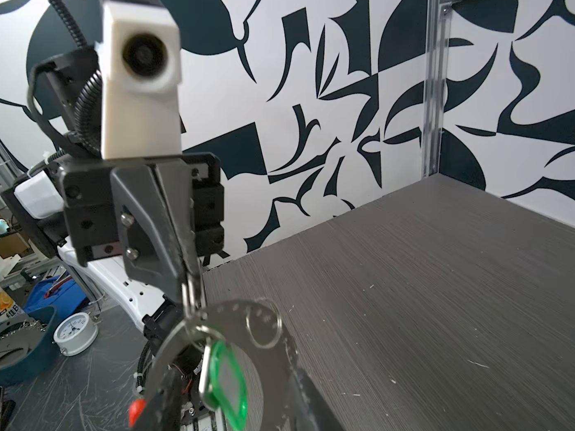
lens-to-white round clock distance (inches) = 21.7
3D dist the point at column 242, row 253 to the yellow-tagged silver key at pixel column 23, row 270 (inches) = yellow-tagged silver key not found
